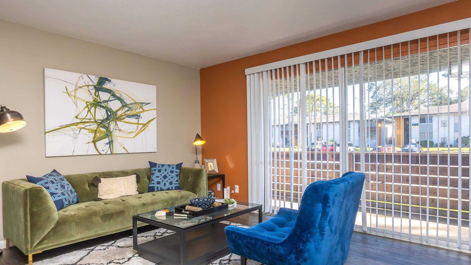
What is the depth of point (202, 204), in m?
3.148
